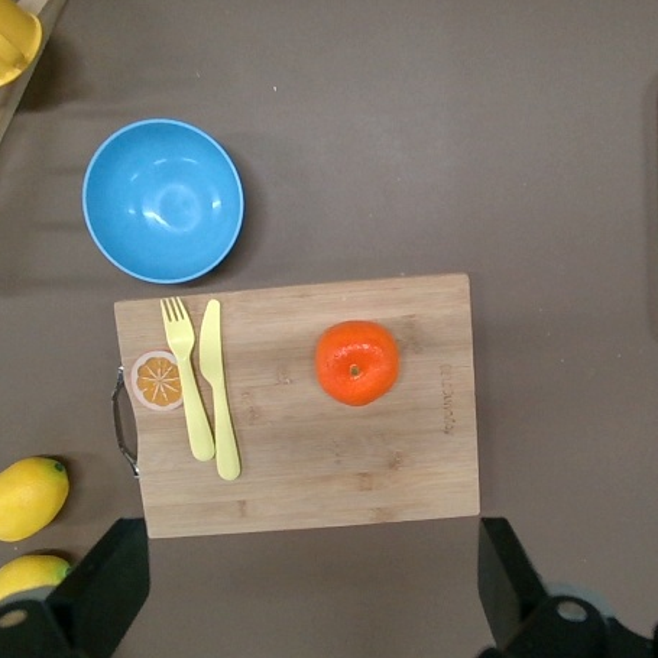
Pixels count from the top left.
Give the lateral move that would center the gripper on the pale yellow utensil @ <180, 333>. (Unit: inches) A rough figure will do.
Laterally, the pale yellow utensil @ <180, 333> lies away from the gripper tips by 6 inches left.
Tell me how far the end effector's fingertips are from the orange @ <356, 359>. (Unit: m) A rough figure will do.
From the end effector fingertips to the orange @ <356, 359> it is 0.31 metres.
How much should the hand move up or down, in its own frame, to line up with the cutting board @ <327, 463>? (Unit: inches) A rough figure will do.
In the end effector's frame, the vertical correction needed to align with the cutting board @ <327, 463> is 4 inches down.
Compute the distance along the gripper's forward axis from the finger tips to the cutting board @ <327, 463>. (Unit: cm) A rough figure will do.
Measured along the approach axis, the fingertips are short of the cutting board @ <327, 463> by 37 centimetres.
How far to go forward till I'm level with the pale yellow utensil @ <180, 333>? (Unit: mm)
The remaining forward travel before the fingers are even with the pale yellow utensil @ <180, 333> is 355 millimetres.
